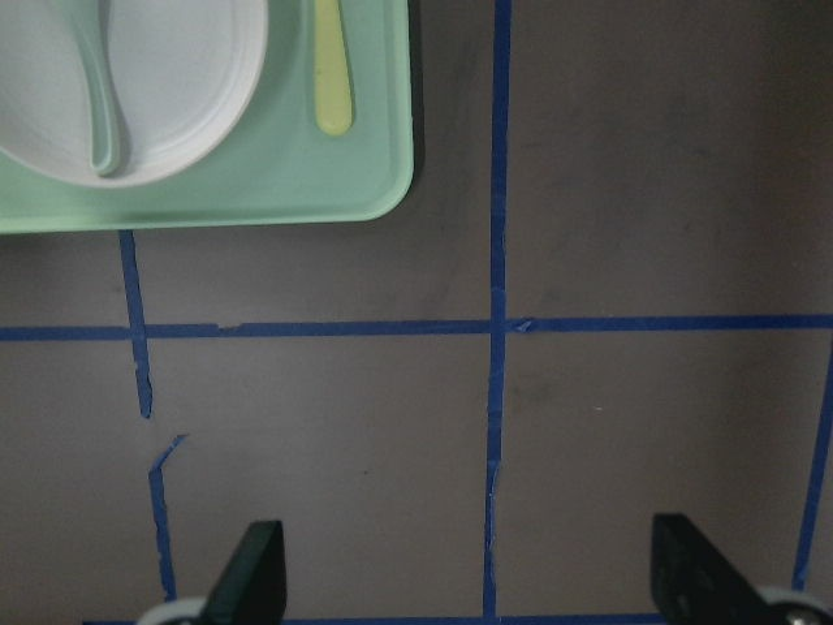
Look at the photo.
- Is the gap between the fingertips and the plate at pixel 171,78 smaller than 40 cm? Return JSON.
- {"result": true}
